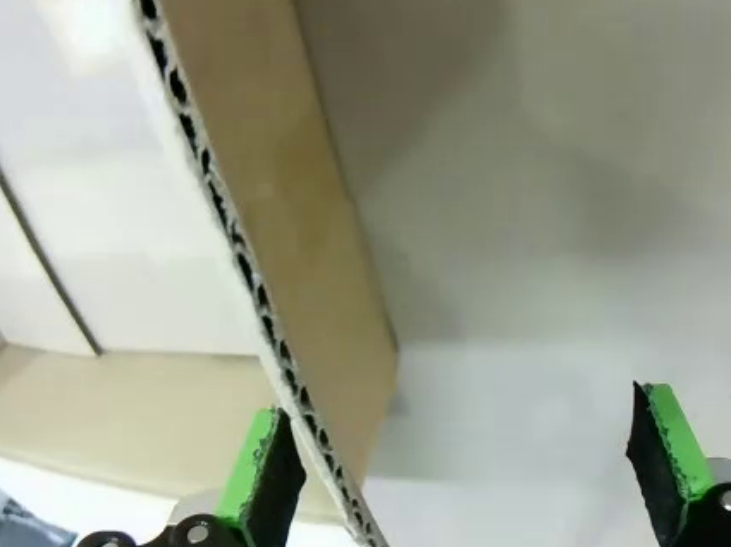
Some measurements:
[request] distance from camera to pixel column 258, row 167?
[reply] 0.195 meters
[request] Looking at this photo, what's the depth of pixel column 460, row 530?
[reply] 0.446 meters
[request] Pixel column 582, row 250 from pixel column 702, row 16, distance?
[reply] 0.114 meters
